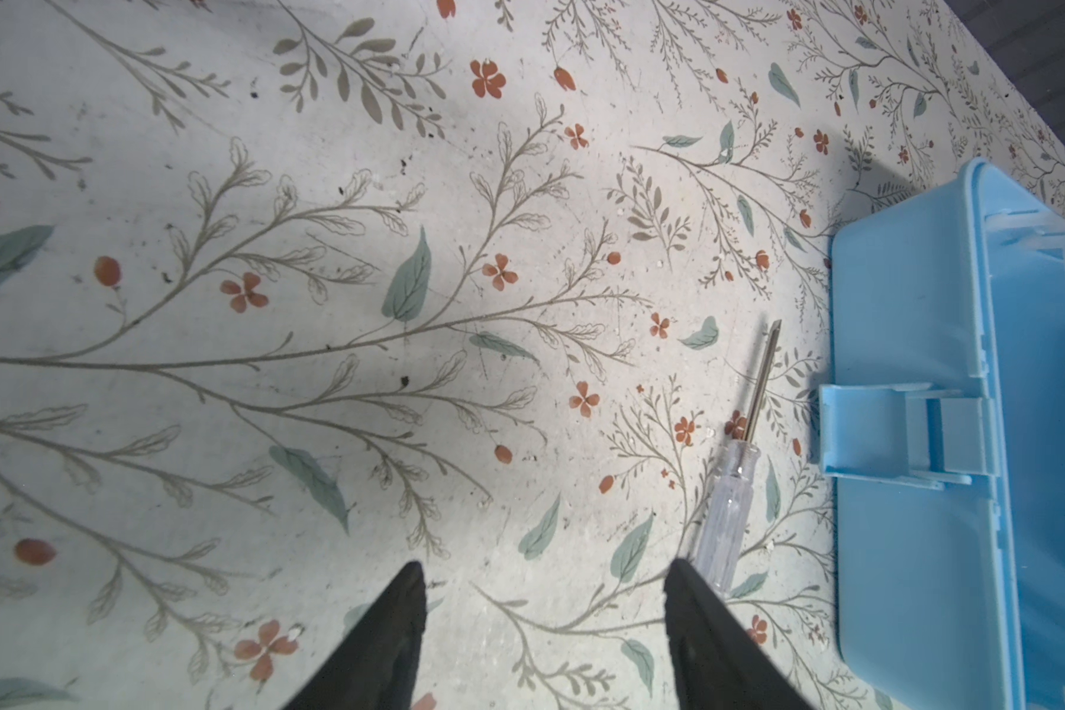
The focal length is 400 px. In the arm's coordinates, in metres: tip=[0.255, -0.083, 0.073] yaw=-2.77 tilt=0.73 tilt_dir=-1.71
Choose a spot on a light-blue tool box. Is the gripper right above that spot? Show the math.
Light-blue tool box: at (964, 457)
Where the gripper would land: (474, 526)
Error right in the picture ≈ 0.206 m
Error up in the picture ≈ 0.021 m
Picture right, in the arm's axes = (cos(yaw), sin(yaw)) = (cos(-2.77), sin(-2.77)) = (-0.932, -0.363)
Picture up, in the arm's axes = (-sin(yaw), cos(yaw)) = (0.363, -0.932)
Move = error right × picture right + error up × picture up = 0.206 × (-0.932, -0.363) + 0.021 × (0.363, -0.932) = (-0.184, -0.094) m
Target = tip + move = (0.255, -0.083) + (-0.184, -0.094) = (0.071, -0.177) m
Length of the move = √((-0.184)² + (-0.094)²) = 0.207 m
Lined up (within 0.02 m)? 0.207 ≥ 0.02, so no
